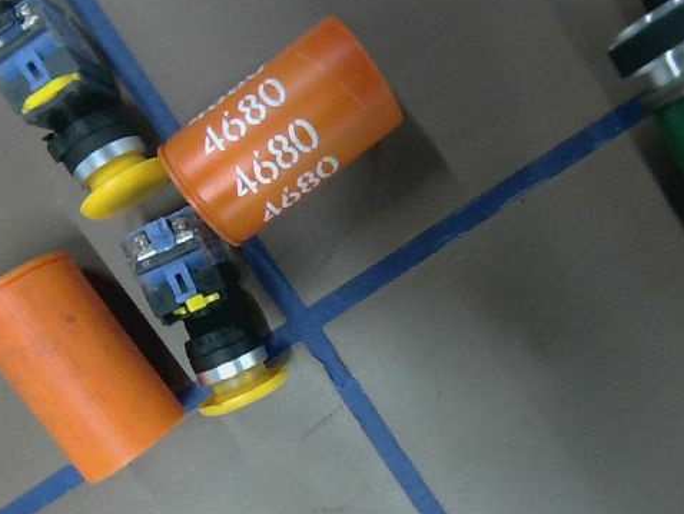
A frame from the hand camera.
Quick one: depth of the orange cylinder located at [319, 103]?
It's about 22.9 cm away.
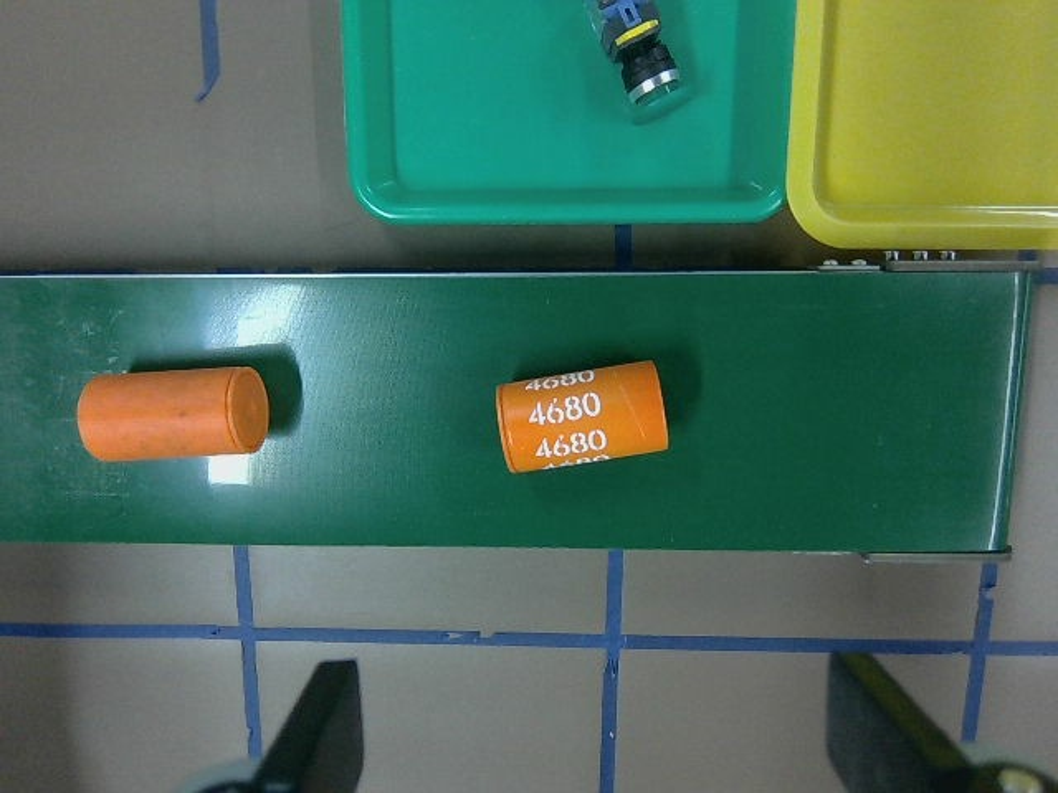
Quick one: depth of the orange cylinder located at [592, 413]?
It's about 37.9 cm away.
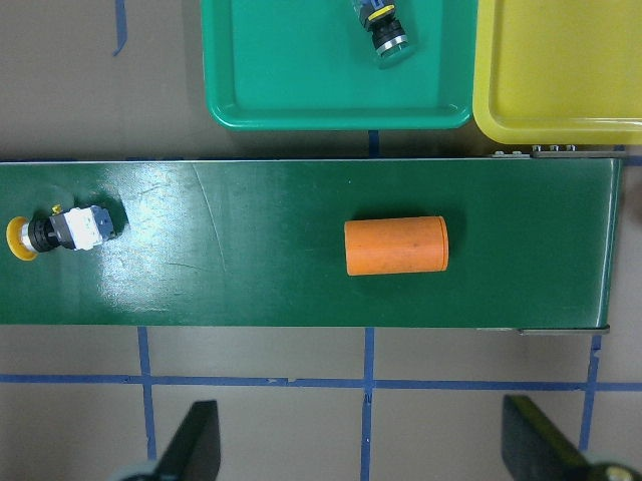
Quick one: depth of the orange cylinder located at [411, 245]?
It's about 37.6 cm away.
